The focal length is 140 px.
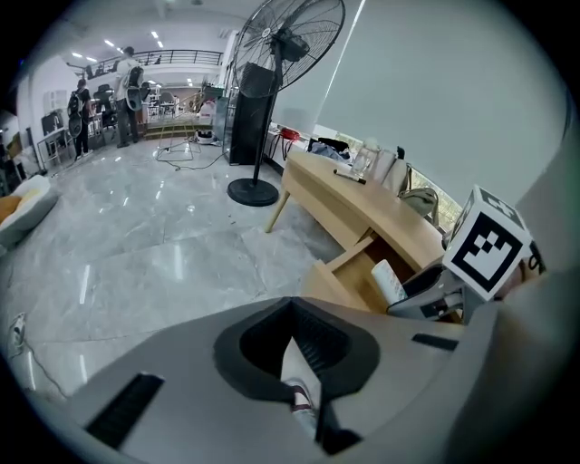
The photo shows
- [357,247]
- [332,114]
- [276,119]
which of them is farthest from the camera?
[276,119]

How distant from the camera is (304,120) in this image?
123.6cm

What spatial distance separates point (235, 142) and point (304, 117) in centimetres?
79.3

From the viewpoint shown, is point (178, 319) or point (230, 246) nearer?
point (178, 319)

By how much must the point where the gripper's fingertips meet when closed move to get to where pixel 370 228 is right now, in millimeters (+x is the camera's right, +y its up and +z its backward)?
(190, 59, -197)

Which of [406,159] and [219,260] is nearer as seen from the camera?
[219,260]

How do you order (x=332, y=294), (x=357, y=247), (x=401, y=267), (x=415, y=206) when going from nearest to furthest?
(x=332, y=294)
(x=357, y=247)
(x=401, y=267)
(x=415, y=206)

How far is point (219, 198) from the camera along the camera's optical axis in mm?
912

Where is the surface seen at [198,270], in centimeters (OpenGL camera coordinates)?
(-39.3, -17.1, -51.4)

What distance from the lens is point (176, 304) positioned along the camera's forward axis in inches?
15.38

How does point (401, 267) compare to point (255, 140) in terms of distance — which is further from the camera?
point (255, 140)

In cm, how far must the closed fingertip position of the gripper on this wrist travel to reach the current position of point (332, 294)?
9.4

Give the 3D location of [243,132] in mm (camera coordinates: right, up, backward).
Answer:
(-480, 1028, -1211)

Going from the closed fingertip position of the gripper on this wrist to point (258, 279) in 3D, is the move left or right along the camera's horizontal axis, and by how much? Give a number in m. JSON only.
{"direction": "left", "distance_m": 0.142}

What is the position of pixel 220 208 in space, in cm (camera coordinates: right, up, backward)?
(-44.6, 14.4, -83.1)

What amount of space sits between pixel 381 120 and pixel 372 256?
0.999m

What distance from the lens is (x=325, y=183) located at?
13.71 inches

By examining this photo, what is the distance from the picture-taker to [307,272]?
2.199ft

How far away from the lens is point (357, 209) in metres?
0.291

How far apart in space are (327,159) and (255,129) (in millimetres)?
1083

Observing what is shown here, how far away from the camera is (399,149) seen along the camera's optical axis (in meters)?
0.487

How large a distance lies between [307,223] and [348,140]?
2.562 feet

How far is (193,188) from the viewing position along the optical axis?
0.911m

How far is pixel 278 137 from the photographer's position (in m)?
1.335

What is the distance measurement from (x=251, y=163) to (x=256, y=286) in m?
1.472

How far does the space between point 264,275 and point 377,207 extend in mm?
515

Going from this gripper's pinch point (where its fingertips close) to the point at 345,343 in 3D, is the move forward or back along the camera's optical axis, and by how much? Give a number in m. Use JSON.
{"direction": "back", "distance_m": 0.056}
